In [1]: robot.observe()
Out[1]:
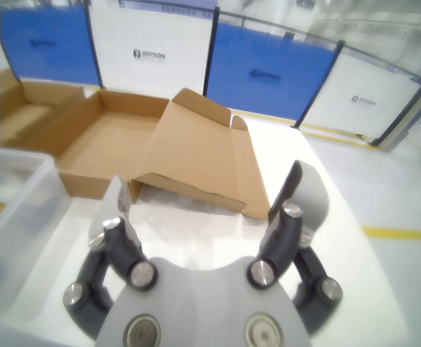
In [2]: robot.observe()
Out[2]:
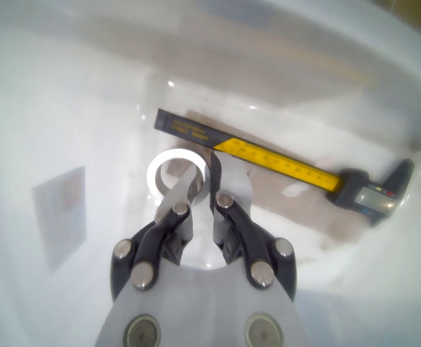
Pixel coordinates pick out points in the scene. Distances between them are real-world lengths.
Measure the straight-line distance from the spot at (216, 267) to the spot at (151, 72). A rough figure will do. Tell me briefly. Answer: Roughly 0.2 meters.
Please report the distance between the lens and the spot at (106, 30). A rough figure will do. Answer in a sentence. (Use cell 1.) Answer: It's 1.8 meters away.
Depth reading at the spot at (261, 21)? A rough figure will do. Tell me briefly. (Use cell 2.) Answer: 0.1 meters.
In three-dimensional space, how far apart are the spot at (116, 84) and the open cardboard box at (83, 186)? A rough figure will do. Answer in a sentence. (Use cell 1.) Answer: They're about 2.6 meters apart.
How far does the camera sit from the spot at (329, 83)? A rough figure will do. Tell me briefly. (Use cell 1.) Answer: Around 2.1 meters.
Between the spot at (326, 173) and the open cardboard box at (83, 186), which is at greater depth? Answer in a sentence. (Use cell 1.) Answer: That's the spot at (326, 173).
